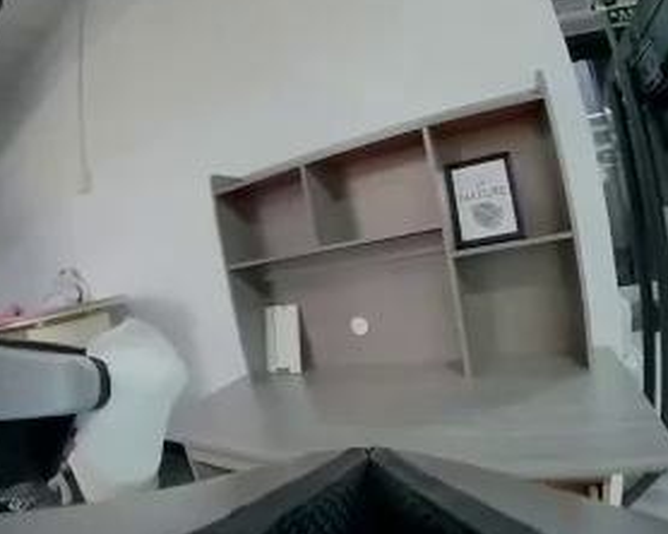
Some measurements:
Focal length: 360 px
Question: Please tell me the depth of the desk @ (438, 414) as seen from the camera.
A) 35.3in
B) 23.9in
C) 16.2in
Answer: B

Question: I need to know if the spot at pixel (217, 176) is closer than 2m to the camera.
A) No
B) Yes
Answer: B

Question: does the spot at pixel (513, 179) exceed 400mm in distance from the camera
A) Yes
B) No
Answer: A

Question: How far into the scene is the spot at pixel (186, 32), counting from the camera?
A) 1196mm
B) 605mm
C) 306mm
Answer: A

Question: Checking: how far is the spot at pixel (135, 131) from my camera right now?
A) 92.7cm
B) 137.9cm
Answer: B

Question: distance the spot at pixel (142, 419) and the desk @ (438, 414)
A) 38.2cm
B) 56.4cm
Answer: B

